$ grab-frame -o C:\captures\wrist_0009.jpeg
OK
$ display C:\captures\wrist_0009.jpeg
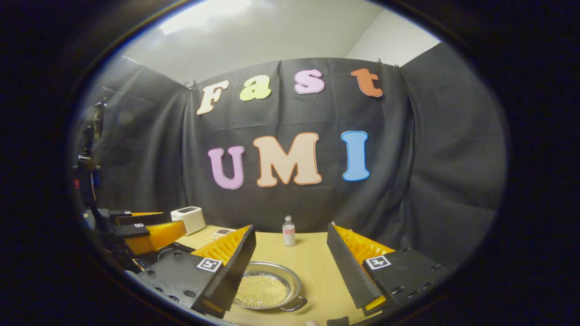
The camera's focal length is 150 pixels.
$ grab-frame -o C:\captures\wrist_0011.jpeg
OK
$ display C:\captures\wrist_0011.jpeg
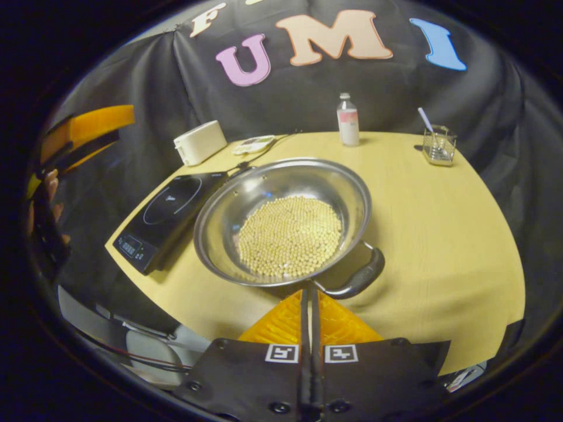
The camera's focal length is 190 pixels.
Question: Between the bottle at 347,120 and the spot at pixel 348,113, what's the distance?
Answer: 2.6 cm

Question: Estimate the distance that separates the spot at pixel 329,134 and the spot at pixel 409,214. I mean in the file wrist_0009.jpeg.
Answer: 74.3 cm

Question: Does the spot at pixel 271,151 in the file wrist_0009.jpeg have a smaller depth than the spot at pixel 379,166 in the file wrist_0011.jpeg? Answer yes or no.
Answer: No

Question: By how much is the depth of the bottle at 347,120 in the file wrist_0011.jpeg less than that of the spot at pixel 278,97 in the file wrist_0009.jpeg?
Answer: 32.0 cm

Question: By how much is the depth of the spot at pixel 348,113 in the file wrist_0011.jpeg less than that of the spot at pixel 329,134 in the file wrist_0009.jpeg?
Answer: 30.5 cm

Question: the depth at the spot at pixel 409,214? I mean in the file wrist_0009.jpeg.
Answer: 61.3 cm

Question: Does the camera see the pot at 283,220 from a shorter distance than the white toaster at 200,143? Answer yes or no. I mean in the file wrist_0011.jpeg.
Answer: Yes

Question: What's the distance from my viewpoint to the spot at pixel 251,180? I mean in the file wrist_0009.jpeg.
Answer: 82.1 cm

